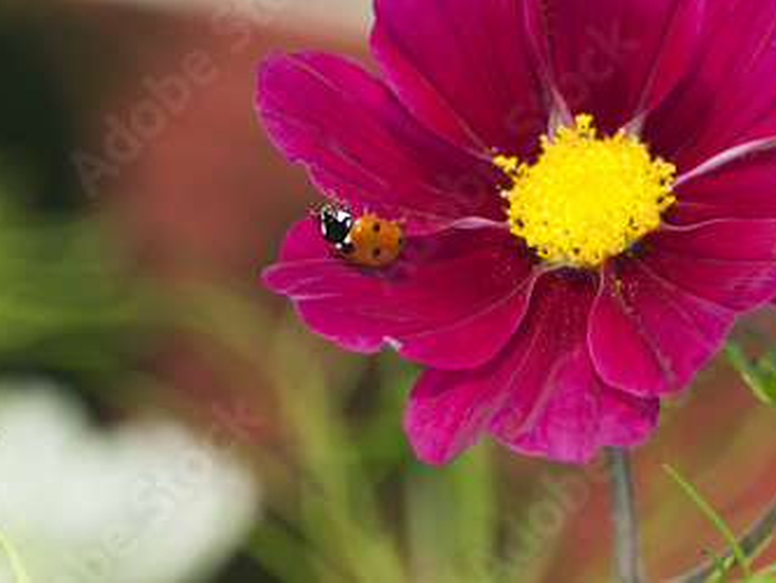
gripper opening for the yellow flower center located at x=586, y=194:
0.6 in
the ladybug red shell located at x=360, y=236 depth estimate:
6.0 in
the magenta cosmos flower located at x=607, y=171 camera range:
6.9 in
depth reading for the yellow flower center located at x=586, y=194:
6.8 in
